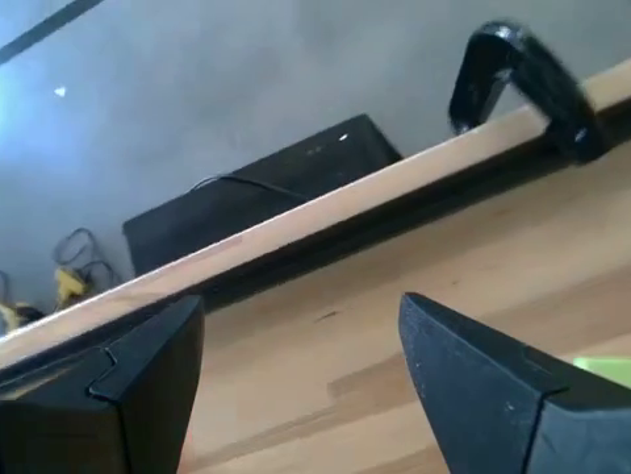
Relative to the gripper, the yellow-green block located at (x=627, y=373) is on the right.
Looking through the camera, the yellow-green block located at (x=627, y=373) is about 218 mm away.
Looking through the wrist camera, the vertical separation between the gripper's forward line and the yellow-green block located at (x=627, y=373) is 87 mm down.
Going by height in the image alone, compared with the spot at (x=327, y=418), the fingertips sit higher.
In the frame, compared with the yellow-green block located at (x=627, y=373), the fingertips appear higher.
